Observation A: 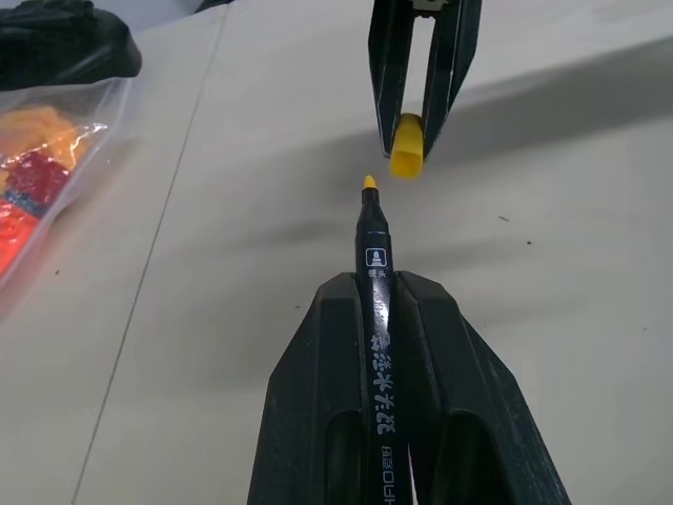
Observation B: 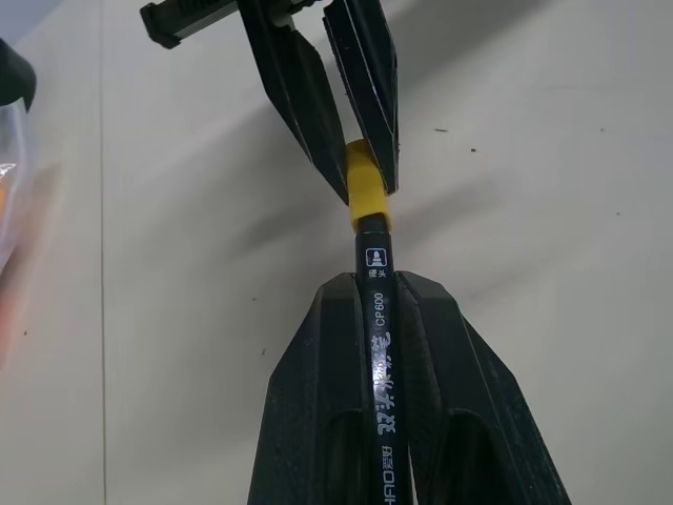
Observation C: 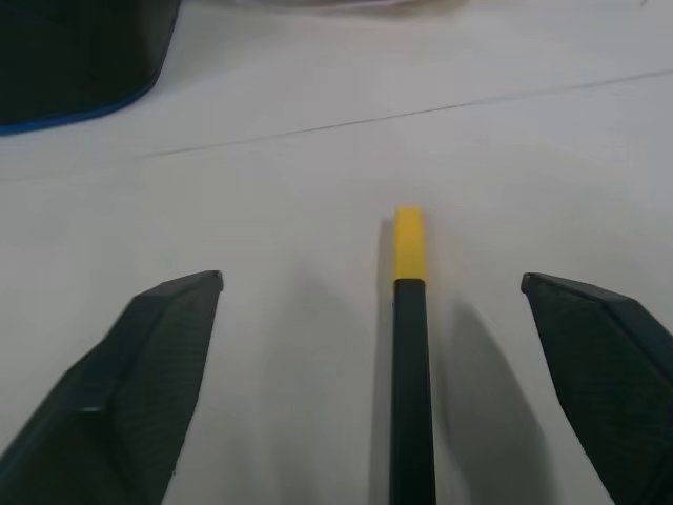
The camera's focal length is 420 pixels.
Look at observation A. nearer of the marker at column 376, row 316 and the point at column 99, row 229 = the marker at column 376, row 316
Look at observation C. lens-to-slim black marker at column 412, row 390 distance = 10.3 cm
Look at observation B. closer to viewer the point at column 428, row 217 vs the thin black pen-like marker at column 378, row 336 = the thin black pen-like marker at column 378, row 336
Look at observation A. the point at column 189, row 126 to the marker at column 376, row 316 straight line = 33.4 cm
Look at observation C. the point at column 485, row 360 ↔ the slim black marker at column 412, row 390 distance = 2.5 cm
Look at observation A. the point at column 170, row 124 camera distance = 37.3 cm
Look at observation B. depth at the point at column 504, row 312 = 14.5 cm
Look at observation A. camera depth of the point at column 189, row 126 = 36.3 cm
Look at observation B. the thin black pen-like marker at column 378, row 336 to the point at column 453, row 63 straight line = 16.0 cm
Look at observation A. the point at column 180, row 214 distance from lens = 28.8 cm
